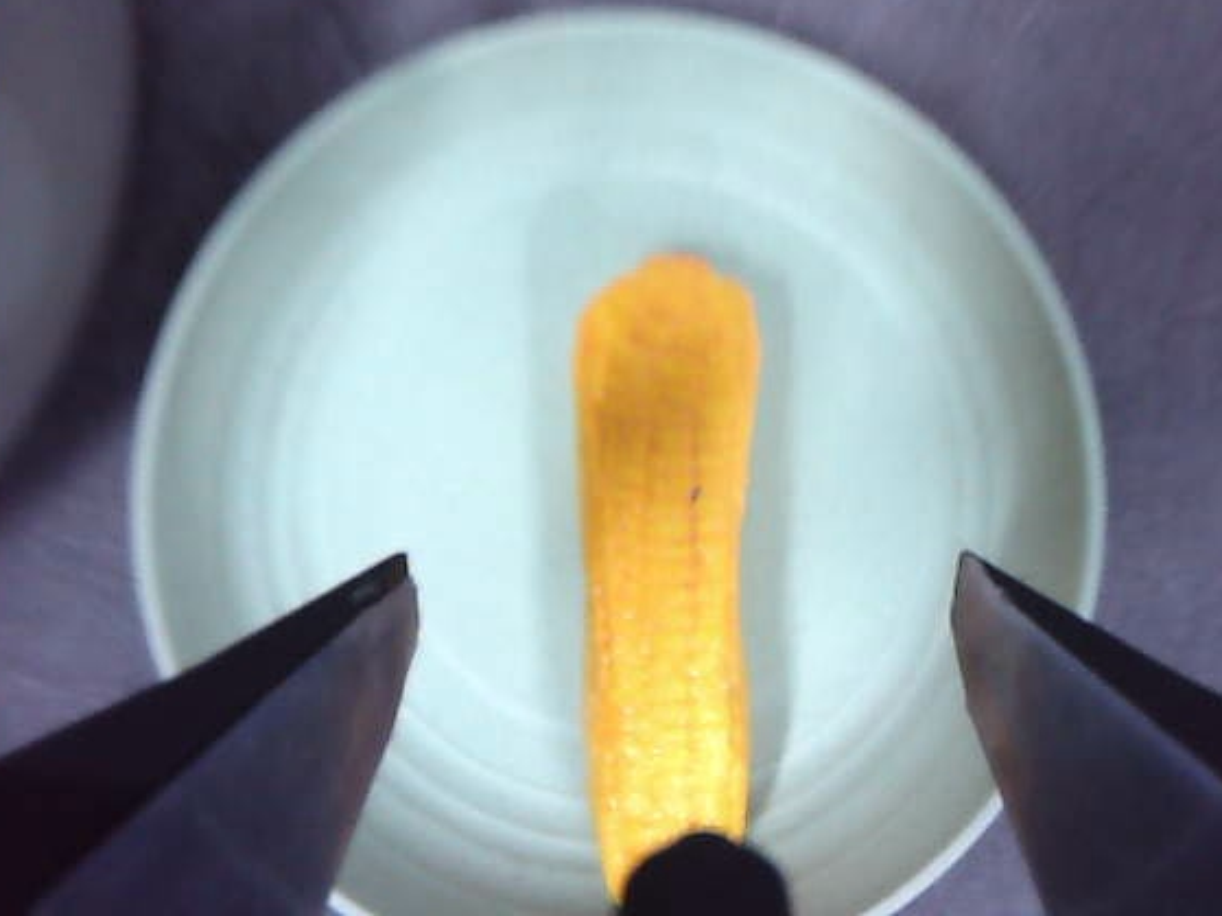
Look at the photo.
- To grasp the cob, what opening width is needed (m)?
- 0.031 metres.
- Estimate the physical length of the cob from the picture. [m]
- 0.116 metres.
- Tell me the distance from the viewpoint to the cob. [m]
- 0.192 metres.
